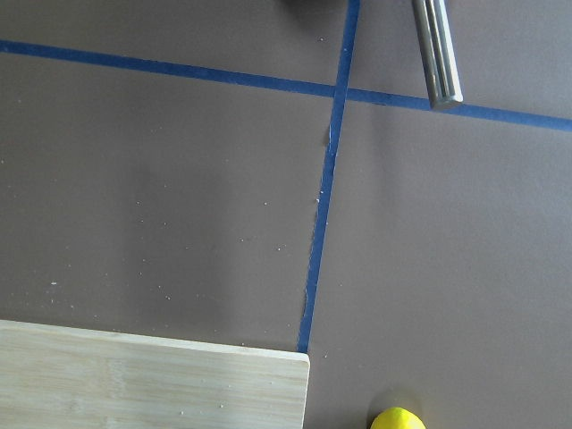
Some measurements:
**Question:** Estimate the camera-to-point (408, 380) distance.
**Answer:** 15.2 in

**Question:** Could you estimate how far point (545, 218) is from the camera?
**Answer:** 14.6 in

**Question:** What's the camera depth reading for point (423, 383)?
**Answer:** 15.2 in

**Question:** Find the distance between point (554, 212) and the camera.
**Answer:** 14.5 in

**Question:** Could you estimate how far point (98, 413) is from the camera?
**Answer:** 14.7 in

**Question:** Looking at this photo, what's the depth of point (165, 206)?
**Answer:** 14.5 in

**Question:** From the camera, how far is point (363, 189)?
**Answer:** 14.4 in

